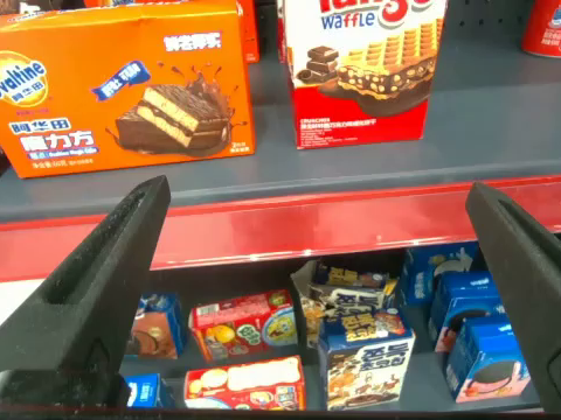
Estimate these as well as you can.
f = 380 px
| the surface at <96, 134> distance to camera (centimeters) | 26.7 |
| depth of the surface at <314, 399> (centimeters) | 51.1 |
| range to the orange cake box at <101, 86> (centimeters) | 24.8 |
